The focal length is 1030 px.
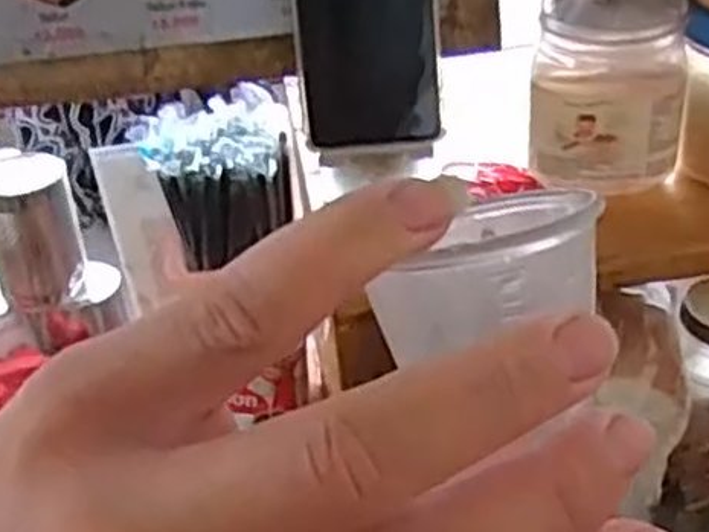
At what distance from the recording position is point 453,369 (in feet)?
0.502

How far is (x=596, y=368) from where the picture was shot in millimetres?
163

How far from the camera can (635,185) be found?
1.832 ft

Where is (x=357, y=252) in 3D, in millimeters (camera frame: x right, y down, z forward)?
(1, -2, 162)

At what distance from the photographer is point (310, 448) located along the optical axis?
148mm

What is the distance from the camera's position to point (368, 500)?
0.486 ft

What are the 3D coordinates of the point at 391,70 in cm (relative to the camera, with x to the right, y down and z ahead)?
(2.0, -10.1, 55.4)

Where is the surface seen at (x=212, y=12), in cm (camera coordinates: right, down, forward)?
(-7.4, -13.2, 56.9)

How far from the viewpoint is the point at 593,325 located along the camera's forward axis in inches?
6.48

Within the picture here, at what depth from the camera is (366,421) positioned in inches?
5.87

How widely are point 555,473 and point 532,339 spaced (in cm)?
2.3

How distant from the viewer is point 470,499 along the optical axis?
15.9 cm

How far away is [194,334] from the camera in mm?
164
